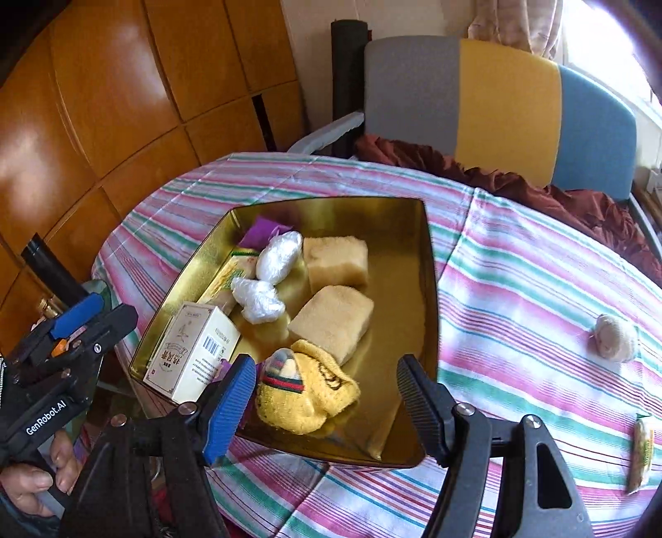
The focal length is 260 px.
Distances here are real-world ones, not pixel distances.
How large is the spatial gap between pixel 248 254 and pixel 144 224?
449mm

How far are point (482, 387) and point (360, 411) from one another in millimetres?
110

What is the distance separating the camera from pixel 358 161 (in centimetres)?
48.7

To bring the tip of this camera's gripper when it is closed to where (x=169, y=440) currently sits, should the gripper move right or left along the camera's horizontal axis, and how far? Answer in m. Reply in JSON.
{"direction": "left", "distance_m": 0.047}

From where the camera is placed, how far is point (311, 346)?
185mm

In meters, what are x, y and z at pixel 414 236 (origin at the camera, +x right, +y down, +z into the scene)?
(0.113, -0.065, 0.304)

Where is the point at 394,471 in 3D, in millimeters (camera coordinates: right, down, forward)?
(54, 144, 157)

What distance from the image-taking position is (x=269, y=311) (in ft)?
0.794

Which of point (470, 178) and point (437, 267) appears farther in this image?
point (470, 178)

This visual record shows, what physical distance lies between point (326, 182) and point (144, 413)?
466 mm

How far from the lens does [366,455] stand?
16.9 cm

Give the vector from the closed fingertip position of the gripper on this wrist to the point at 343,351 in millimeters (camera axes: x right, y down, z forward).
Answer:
(12, 11, 60)

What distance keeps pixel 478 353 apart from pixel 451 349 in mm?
28

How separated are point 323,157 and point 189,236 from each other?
0.337 m

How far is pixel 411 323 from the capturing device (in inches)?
9.27

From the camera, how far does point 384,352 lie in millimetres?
223

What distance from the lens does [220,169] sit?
636 mm

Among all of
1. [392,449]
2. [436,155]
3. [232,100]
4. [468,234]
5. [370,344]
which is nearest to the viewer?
[392,449]

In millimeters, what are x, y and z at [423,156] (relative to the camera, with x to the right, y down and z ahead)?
(220, -298, 489)

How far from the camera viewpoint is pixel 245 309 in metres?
0.246

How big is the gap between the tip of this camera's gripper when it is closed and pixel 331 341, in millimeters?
64

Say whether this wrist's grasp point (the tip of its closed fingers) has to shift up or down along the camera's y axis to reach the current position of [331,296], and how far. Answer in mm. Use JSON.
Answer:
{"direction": "up", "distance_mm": 29}

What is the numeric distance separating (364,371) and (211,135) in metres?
1.058

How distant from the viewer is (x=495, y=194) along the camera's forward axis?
35.9 centimetres

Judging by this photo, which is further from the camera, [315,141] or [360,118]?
[360,118]

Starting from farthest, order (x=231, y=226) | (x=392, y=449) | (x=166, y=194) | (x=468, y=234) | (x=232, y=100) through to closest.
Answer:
(x=232, y=100) → (x=166, y=194) → (x=231, y=226) → (x=468, y=234) → (x=392, y=449)
